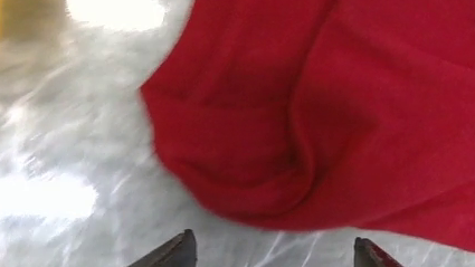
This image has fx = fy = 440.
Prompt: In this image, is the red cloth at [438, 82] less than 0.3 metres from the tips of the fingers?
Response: yes

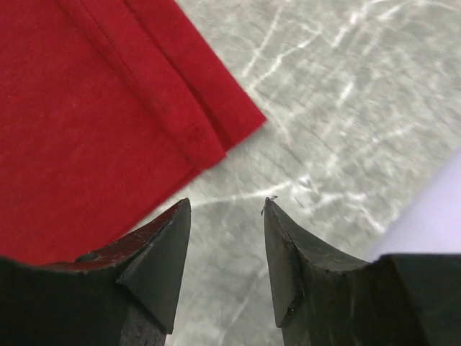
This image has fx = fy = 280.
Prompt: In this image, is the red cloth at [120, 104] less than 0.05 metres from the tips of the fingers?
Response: no

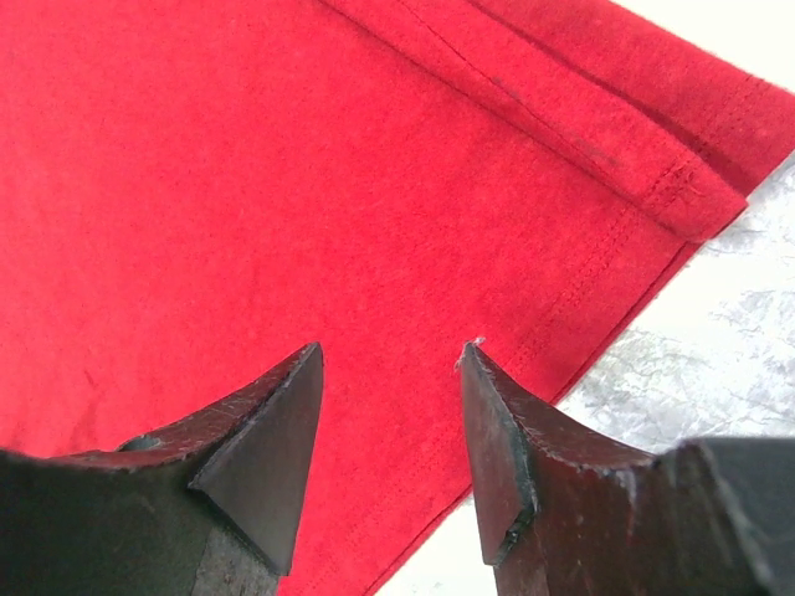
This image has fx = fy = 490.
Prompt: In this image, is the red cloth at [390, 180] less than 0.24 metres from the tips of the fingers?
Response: yes

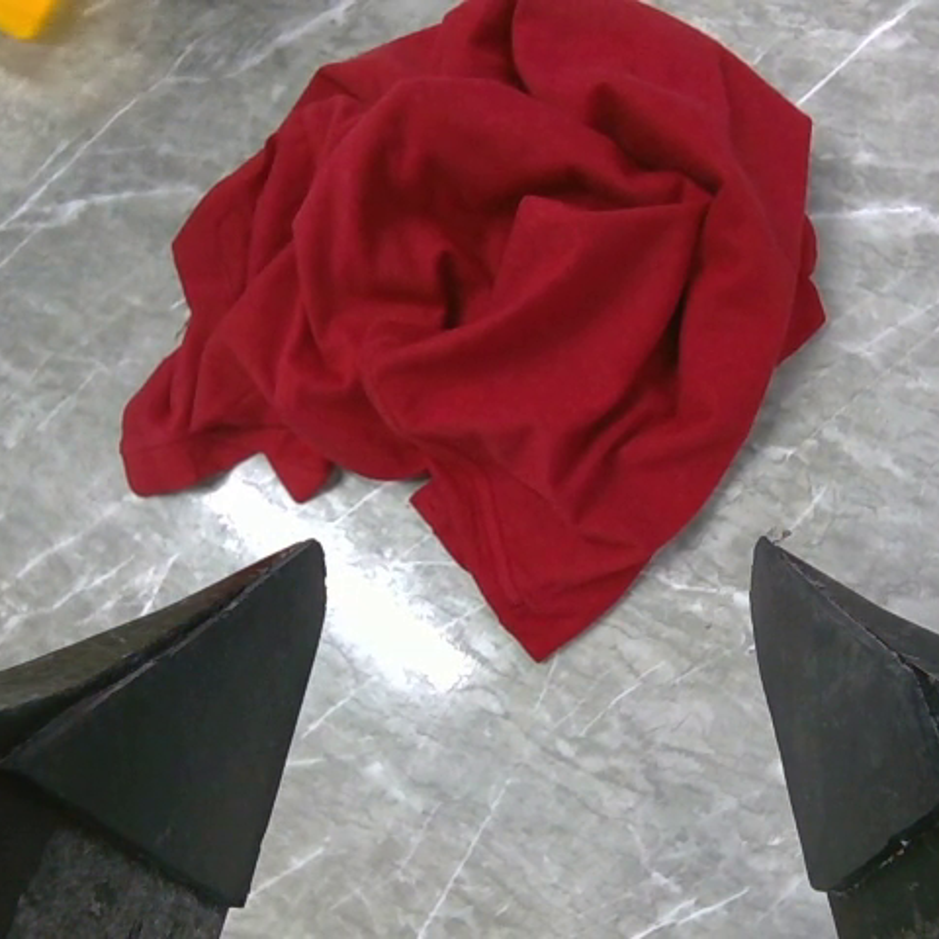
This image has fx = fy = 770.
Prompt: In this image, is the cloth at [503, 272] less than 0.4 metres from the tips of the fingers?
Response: yes

